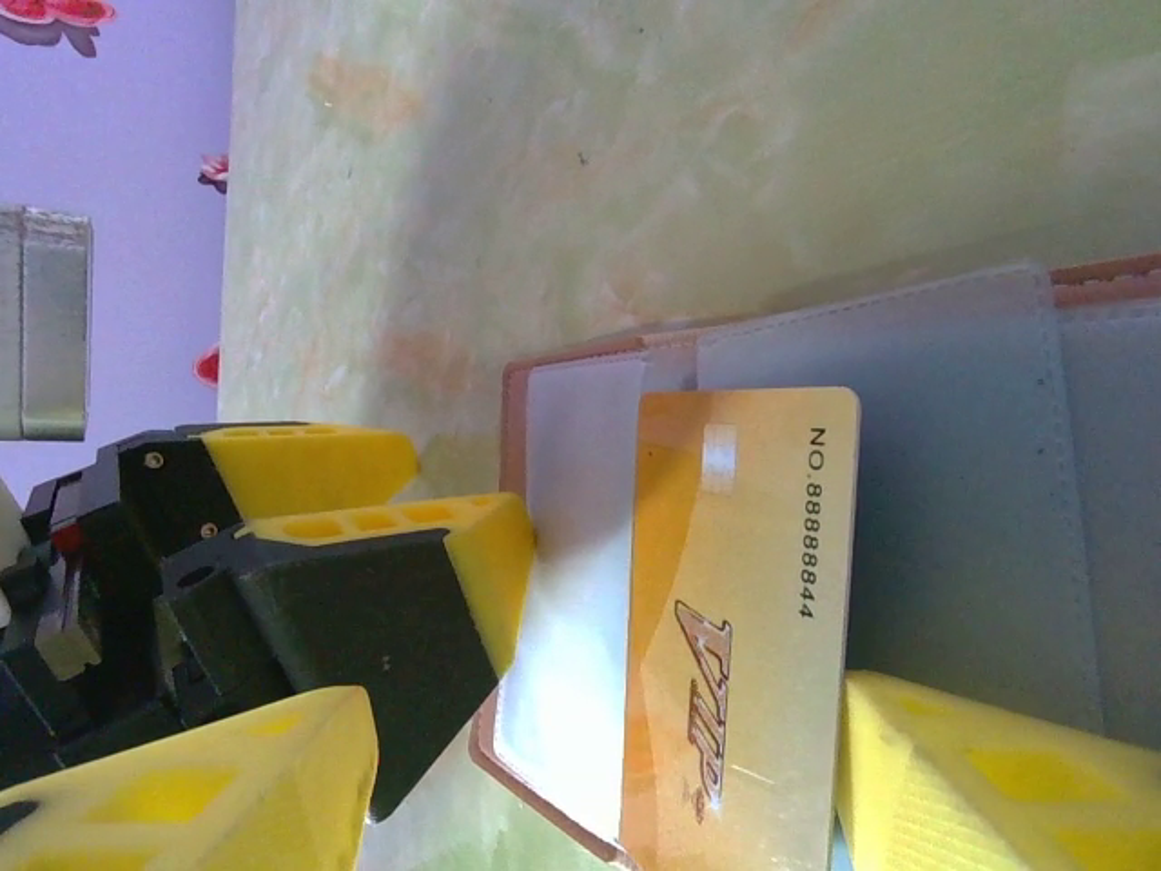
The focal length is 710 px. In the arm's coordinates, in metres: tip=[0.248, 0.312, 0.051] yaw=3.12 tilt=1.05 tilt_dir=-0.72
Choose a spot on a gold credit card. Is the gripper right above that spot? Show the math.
Gold credit card: pixel (735, 617)
Where the gripper would land: (714, 691)
Offset right in the image ≈ 0.006 m
Offset up in the image ≈ 0.011 m
Image right, in the arm's axes = (cos(yaw), sin(yaw)) = (cos(3.12), sin(3.12)) = (-1.000, 0.022)
Image up, in the arm's axes = (-sin(yaw), cos(yaw)) = (-0.022, -1.000)
Move = offset right × image right + offset up × image up = 0.006 × (-1.000, 0.022) + 0.011 × (-0.022, -1.000) = (-0.006, -0.011) m
New position = tip + move = (0.248, 0.312) + (-0.006, -0.011) = (0.242, 0.301) m
Length of the move = √((-0.006)² + (-0.011)²) = 0.013 m
Lined up (within 0.02 m)? 0.013 < 0.02, so yes
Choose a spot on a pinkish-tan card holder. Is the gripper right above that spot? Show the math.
Pinkish-tan card holder: pixel (962, 490)
Where the gripper would land: (714, 691)
Offset right in the image ≈ 0.031 m
Offset up in the image ≈ 0.029 m
Image right, in the arm's axes = (cos(yaw), sin(yaw)) = (cos(3.12), sin(3.12)) = (-1.000, 0.022)
Image up, in the arm's axes = (-sin(yaw), cos(yaw)) = (-0.022, -1.000)
Move = offset right × image right + offset up × image up = 0.031 × (-1.000, 0.022) + 0.029 × (-0.022, -1.000) = (-0.032, -0.028) m
New position = tip + move = (0.248, 0.312) + (-0.032, -0.028) = (0.216, 0.284) m
Length of the move = √((-0.032)² + (-0.028)²) = 0.043 m
Lined up (within 0.02 m)? 0.043 ≥ 0.02, so no
